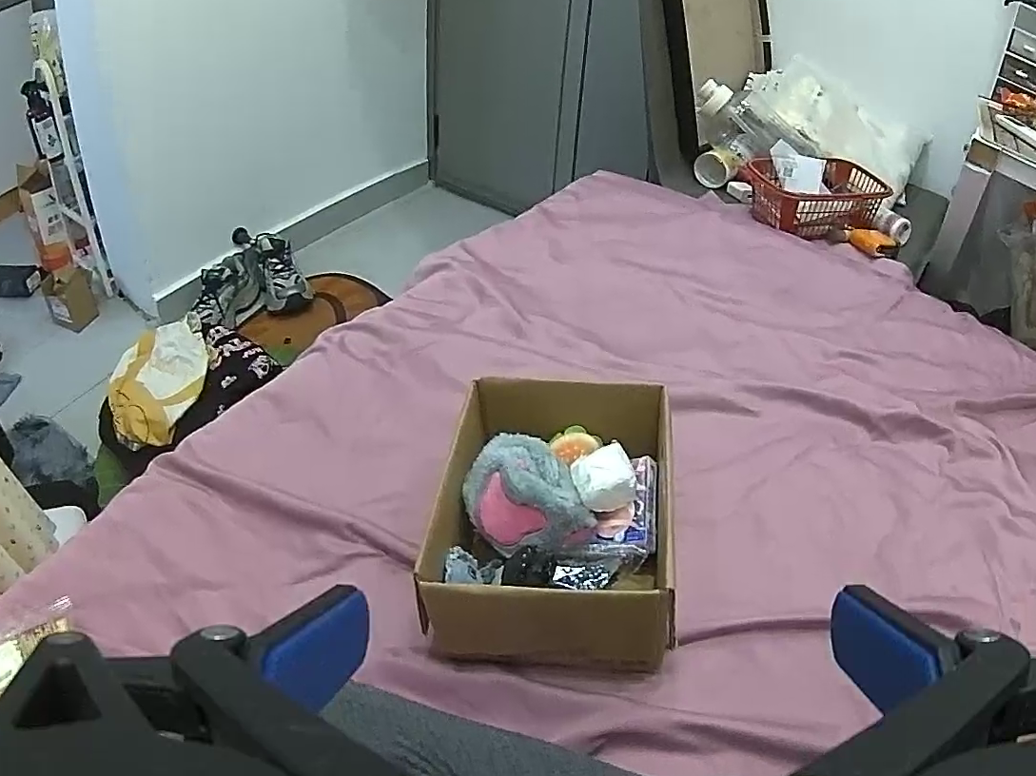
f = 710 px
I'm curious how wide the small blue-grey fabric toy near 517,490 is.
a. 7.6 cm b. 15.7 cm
a
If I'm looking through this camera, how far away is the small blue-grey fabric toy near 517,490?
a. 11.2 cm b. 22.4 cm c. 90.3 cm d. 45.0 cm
d
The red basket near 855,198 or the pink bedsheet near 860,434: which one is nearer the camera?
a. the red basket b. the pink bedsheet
b
